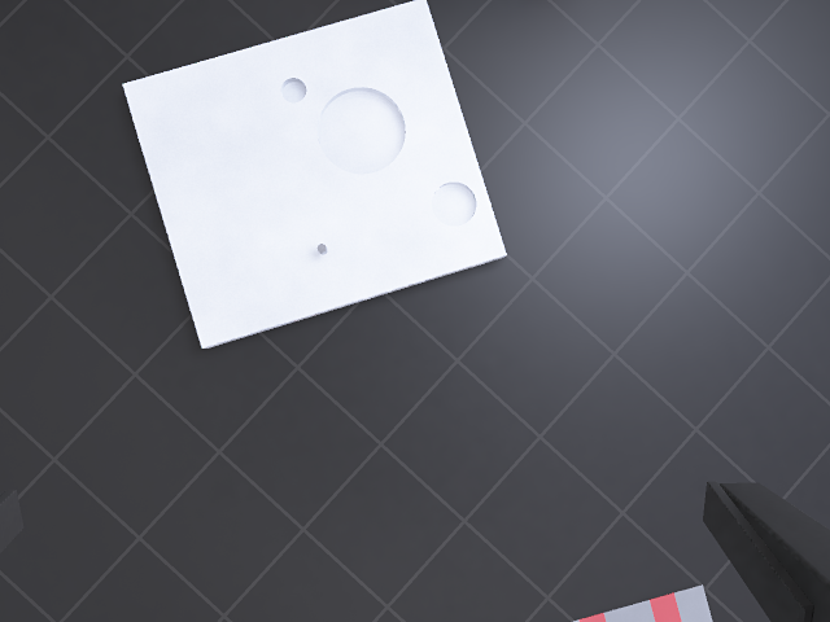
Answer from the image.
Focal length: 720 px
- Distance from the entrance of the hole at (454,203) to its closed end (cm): 0.4 cm
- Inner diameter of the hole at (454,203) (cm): 2.1 cm
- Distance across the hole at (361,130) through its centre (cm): 4.1 cm
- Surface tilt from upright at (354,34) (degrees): 90°
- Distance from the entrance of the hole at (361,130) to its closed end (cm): 0.5 cm
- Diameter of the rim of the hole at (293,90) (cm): 1.2 cm
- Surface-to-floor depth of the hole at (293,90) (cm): 0.5 cm
